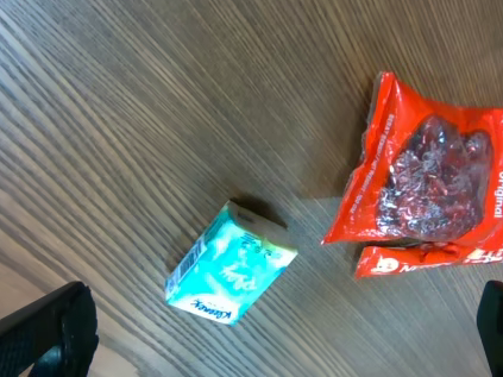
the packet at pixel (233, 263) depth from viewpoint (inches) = 9.1
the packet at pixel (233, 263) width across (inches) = 2.1
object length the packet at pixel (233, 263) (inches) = 3.0
